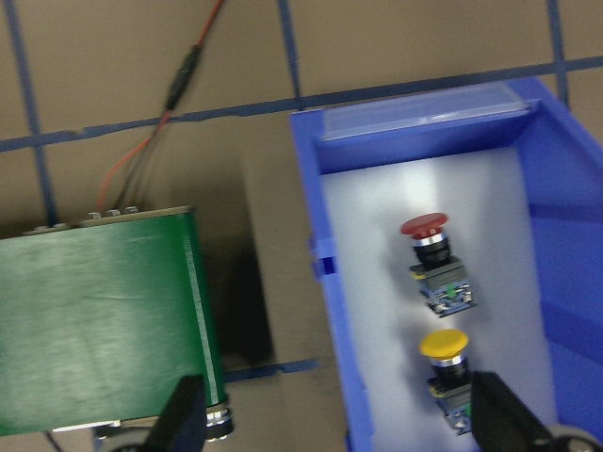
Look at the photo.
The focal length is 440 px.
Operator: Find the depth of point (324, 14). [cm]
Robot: That's 39.2 cm.
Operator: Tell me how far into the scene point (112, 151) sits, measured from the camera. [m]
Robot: Maybe 0.396 m.
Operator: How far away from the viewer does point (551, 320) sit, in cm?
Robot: I'd say 37.6 cm.
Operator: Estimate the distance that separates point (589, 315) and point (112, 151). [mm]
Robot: Roughly 417 mm in a straight line.
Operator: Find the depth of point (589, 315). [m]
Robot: Maybe 0.329 m.
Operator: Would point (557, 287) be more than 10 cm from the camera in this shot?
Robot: Yes
